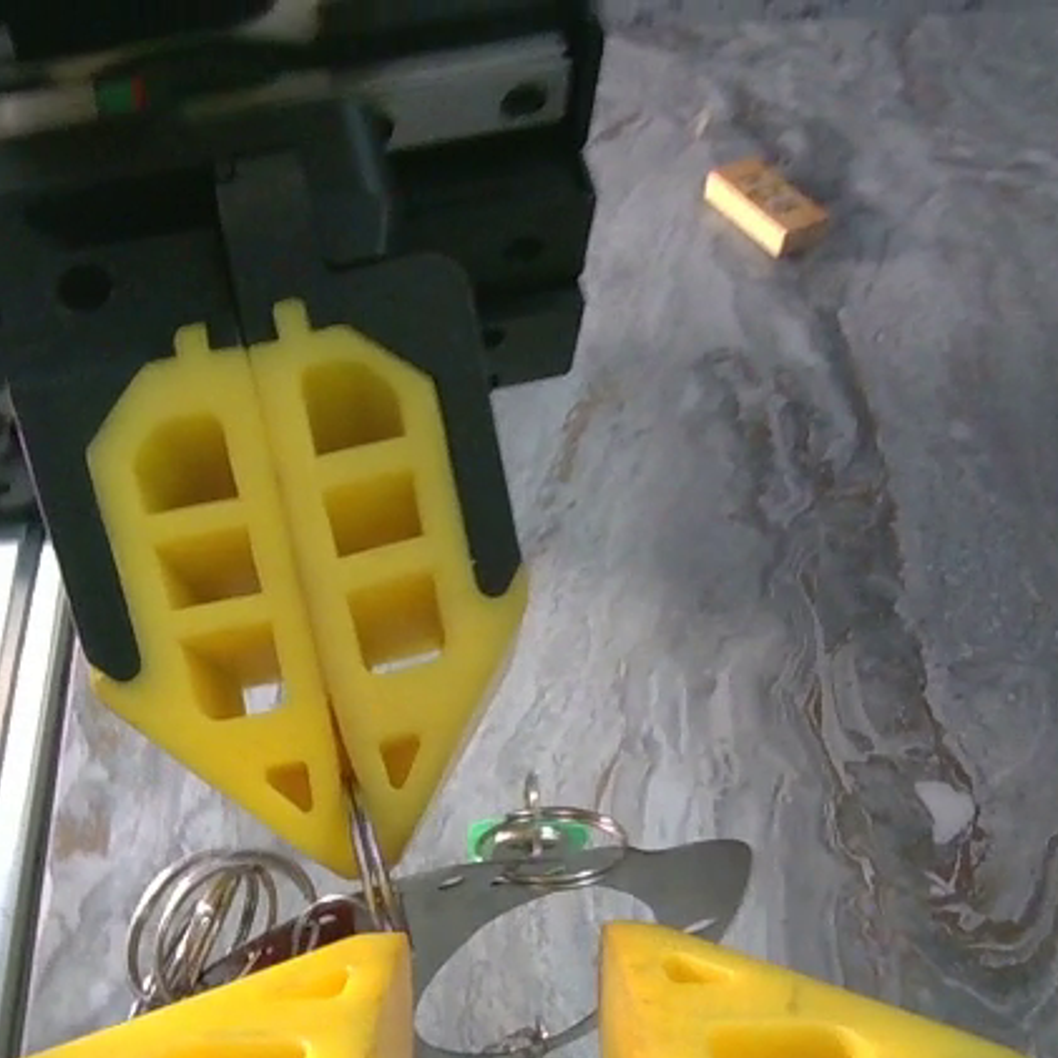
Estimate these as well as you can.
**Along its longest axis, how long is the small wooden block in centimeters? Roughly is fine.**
6 cm.

